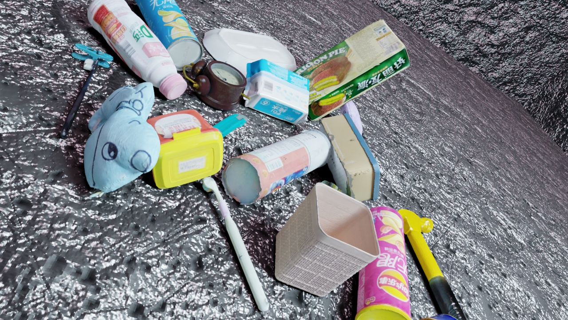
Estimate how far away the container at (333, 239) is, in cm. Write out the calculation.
Opposite edges: (361, 202), (296, 287)
Actual span across the line of sight: about 13.8 cm
Span in pixels = sqrt((361 - 296)^2 + (287 - 202)^2) = 107 px
Focal length: about 410 px
Distance = focal length * actual span / span in pixels = 410 * 13.8 / 107 = 52.9 cm
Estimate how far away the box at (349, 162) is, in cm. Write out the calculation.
Opposite edges: (333, 116), (367, 200)
Actual span across the line of sight: about 16.2 cm
Span in pixels = sqrt((367 - 333)^2 + (200 - 116)^2) = 91 px
Distance = focal length * actual span / span in pixels = 410 * 16.2 / 91 = 73.0 cm
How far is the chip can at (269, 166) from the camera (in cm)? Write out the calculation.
Opposite edges: (223, 187), (330, 145)
Actual span across the line of sight: about 18.1 cm
Span in pixels = sqrt((330 - 223)^2 + (187 - 145)^2) = 115 px
Distance = focal length * actual span / span in pixels = 410 * 18.1 / 115 = 64.5 cm
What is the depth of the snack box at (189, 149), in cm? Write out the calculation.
Opposite edges: (184, 110), (184, 184)
Actual span across the line of sight: about 9.5 cm
Span in pixels = 184 - 110 = 74 px
Distance = focal length * actual span / span in pixels = 410 * 9.5 / 74 = 52.6 cm
